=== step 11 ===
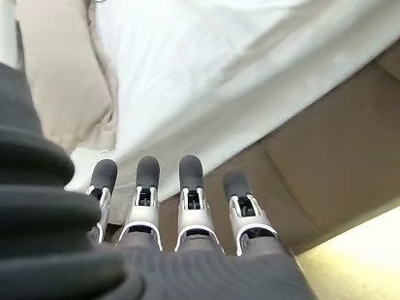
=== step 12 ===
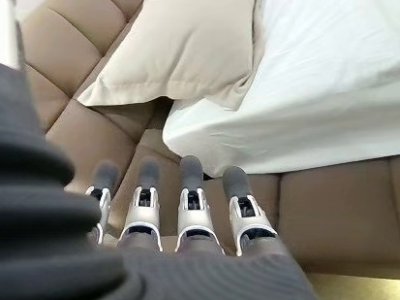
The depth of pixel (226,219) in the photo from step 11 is 22.2 inches.
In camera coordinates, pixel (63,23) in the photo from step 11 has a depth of 27.8 inches.
